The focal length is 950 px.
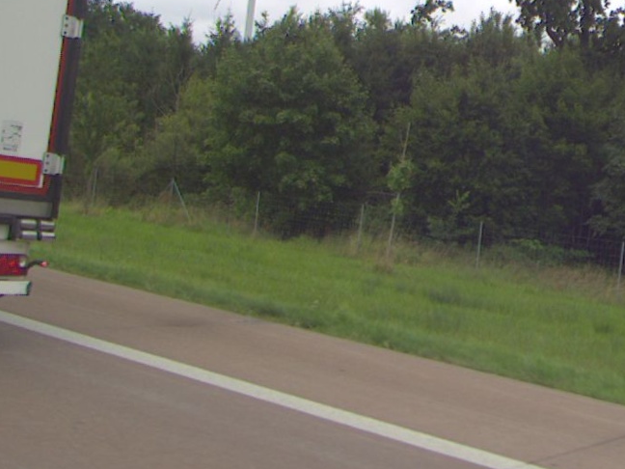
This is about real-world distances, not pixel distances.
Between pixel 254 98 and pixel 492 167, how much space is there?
37.2ft

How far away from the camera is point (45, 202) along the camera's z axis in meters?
6.91

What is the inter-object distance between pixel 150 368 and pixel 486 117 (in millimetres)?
32065

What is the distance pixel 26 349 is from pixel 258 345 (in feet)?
7.33

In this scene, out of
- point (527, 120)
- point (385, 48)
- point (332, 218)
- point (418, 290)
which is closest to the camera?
point (418, 290)

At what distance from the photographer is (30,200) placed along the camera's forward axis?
22.3 feet

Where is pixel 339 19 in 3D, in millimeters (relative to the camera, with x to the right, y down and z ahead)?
(2118, -15158, 70854)

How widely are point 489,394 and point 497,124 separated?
31.7 metres

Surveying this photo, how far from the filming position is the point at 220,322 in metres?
10.8

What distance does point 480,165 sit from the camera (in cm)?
3813

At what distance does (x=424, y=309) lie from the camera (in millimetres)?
19498

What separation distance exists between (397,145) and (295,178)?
4654 millimetres

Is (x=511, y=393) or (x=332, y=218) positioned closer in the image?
(x=511, y=393)

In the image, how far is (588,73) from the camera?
47.8m

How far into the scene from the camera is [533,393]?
27.7 feet

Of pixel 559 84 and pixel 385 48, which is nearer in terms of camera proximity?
pixel 559 84

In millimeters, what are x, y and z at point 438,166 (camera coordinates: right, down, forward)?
(5013, -2631, 37779)

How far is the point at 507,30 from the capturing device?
66336 mm

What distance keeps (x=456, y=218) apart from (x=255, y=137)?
10585mm

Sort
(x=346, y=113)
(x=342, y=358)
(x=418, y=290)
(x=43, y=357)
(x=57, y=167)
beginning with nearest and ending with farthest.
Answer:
(x=57, y=167)
(x=43, y=357)
(x=342, y=358)
(x=418, y=290)
(x=346, y=113)

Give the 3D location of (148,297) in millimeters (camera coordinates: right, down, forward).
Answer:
(-1918, 732, 12314)

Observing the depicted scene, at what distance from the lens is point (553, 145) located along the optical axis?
1552 inches

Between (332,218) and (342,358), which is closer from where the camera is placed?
(342,358)
